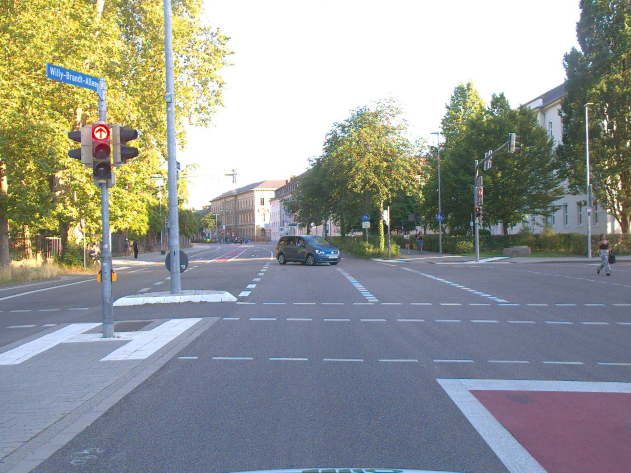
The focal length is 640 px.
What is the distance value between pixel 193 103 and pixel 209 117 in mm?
3874

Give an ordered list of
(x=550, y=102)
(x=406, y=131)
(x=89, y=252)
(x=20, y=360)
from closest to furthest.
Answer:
(x=20, y=360)
(x=89, y=252)
(x=406, y=131)
(x=550, y=102)

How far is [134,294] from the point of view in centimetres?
1839

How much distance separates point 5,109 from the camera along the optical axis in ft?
81.3

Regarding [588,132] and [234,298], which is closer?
[234,298]

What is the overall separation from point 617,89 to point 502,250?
476 inches

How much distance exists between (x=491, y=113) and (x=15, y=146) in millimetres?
33905

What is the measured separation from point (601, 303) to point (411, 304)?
4568 millimetres

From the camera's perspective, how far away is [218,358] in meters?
8.11

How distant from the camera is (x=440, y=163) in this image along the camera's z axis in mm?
55102

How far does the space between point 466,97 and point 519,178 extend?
14022mm

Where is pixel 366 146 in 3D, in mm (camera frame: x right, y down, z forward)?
(3494, -5782, 43048)

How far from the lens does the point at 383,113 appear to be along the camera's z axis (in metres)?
42.9

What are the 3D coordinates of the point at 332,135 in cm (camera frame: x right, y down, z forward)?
(137, -764, 5023)

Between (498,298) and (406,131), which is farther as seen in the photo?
(406,131)

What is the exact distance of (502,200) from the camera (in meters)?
44.2

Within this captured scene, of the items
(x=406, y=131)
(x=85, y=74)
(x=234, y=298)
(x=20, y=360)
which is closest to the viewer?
(x=20, y=360)

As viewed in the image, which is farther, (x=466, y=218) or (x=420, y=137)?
(x=466, y=218)

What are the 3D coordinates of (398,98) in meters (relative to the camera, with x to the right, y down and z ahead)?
(5.73, -9.03, 43.62)

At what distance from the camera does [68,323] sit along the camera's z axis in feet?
40.4

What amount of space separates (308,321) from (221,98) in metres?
32.9

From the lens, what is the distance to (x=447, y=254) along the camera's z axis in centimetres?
4454

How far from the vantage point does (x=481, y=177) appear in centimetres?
4457
